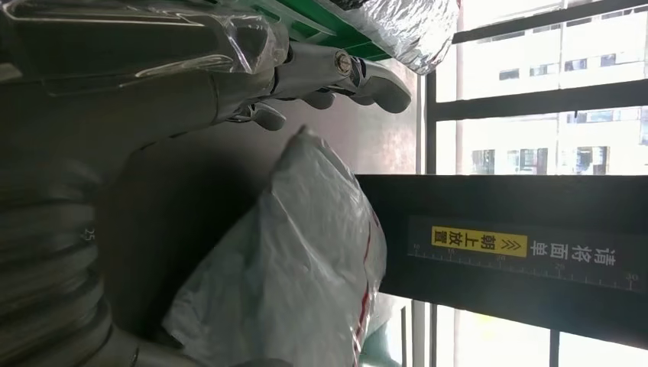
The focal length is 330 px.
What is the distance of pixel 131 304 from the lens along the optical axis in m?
0.23

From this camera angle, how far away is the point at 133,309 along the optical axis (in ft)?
0.77
